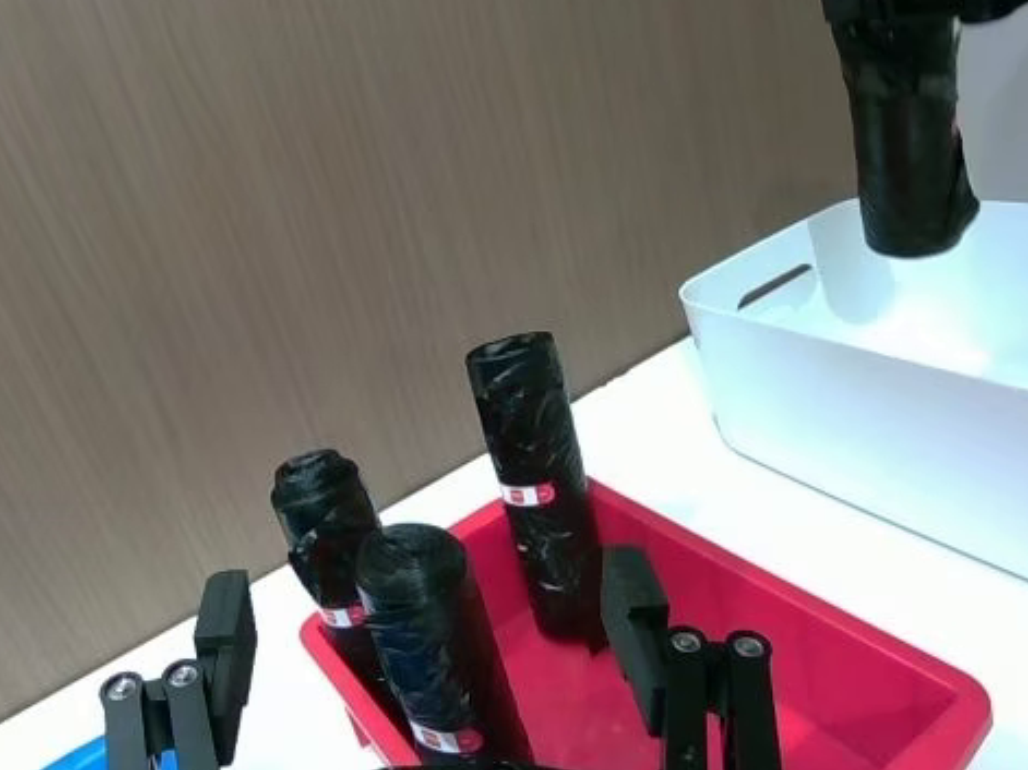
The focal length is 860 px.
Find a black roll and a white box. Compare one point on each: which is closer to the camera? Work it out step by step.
Black roll: pixel (428, 622), depth ≈ 29.1 cm
White box: pixel (915, 387), depth ≈ 41.1 cm
Comparison: 29.1 < 41.1
Answer: black roll
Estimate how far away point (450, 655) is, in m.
0.297
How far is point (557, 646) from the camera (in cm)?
46.3
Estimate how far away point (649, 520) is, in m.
0.430
